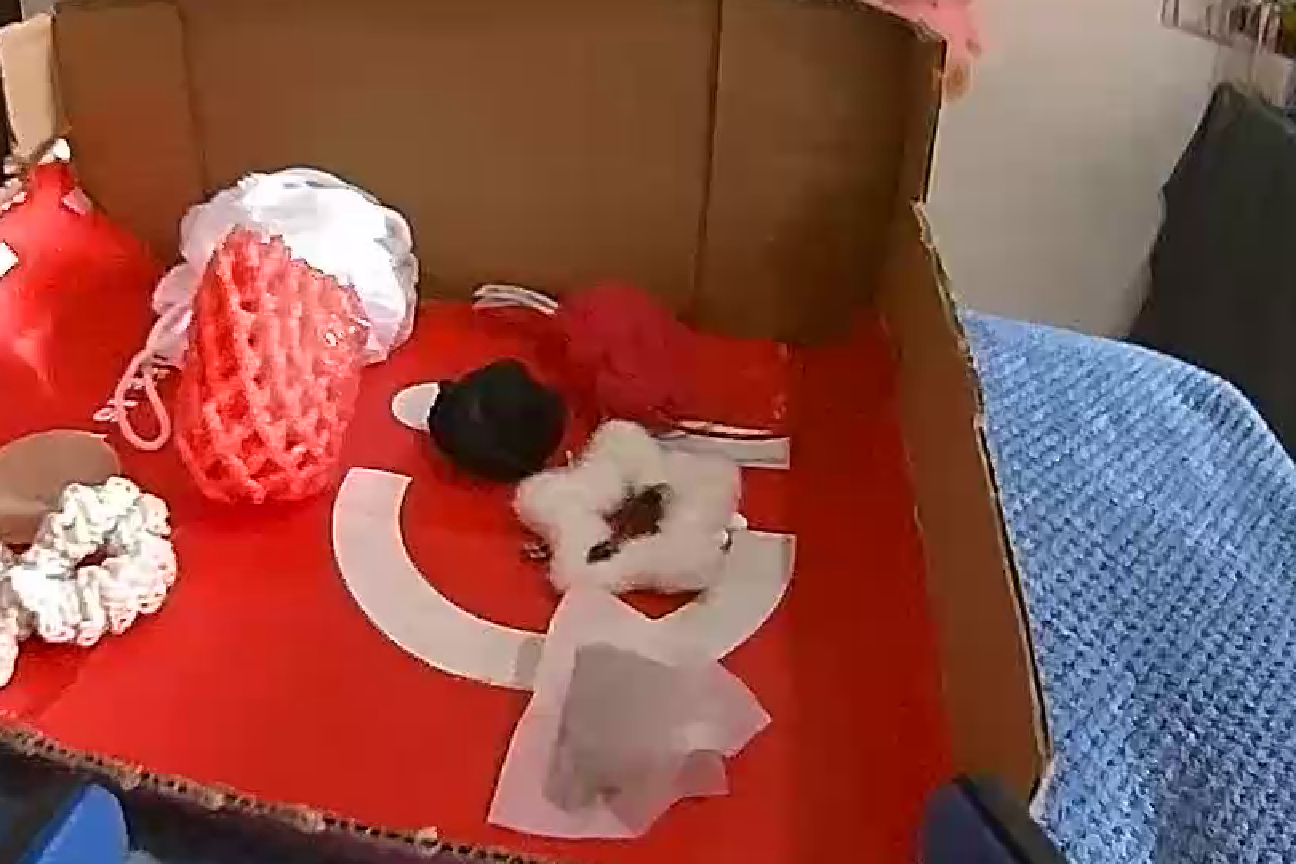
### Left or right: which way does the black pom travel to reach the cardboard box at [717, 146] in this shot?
right

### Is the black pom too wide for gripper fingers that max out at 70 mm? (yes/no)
no

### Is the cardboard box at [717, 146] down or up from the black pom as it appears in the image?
up

